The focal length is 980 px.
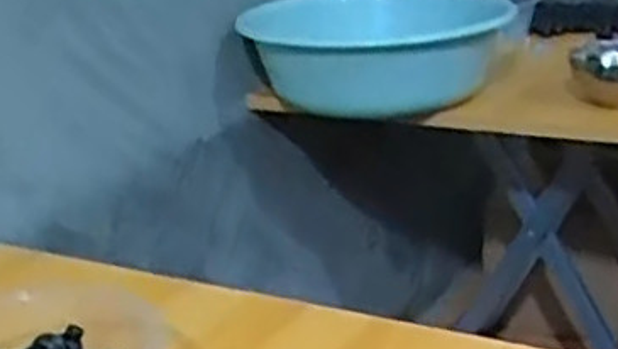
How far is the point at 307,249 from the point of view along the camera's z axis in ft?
3.878

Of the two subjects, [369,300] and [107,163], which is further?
[369,300]

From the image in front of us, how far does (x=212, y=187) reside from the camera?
1.036m

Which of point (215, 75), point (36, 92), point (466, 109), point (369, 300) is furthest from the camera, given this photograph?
point (369, 300)

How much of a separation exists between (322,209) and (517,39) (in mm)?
307

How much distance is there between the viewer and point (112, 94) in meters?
0.880

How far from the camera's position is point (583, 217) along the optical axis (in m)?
1.240

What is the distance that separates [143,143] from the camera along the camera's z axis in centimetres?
93.0

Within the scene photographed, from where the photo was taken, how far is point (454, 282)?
1.334 m

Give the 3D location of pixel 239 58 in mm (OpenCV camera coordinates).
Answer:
(-71, -120, 1019)

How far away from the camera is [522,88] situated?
3.137 ft

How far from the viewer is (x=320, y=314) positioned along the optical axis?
579 mm

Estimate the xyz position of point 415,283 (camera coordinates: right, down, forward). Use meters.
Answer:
(0.144, 0.148, 1.314)

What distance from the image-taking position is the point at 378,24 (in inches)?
40.20

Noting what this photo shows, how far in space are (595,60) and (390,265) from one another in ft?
1.622

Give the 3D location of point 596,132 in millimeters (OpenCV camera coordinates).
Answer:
(255, -37, 852)

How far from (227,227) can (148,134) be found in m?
0.183

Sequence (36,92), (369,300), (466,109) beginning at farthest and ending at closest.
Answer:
(369,300) > (466,109) > (36,92)

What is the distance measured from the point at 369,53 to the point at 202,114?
0.764 feet

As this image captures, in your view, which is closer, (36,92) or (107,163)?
(36,92)

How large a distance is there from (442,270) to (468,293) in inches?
1.90

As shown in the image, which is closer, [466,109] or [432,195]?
[466,109]

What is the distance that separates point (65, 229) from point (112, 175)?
0.227 feet
